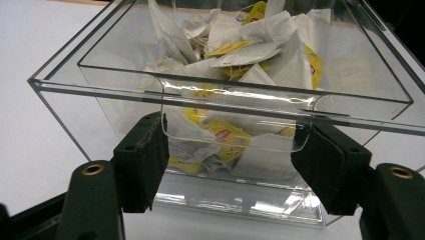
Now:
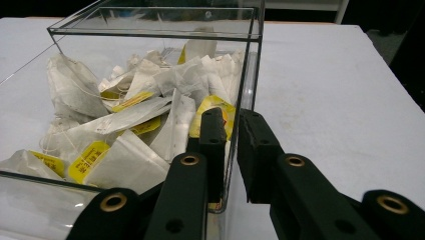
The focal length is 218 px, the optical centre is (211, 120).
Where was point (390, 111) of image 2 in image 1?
out of view
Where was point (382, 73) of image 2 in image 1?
out of view
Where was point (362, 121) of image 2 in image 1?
out of view
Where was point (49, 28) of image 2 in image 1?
[34, 80]
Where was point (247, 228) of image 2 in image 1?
out of view
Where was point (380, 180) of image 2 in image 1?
out of view
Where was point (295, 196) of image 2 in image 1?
on the gripper
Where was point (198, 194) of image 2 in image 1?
on the gripper
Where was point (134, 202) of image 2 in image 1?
on the gripper
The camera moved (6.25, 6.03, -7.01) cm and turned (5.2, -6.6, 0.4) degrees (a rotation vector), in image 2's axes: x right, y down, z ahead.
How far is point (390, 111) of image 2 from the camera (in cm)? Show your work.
Match in image 1: out of view, so can't triangulate
Depth ≈ 23.6 cm
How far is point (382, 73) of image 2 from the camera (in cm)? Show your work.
Match in image 1: out of view, so can't triangulate
Depth ≈ 28.7 cm
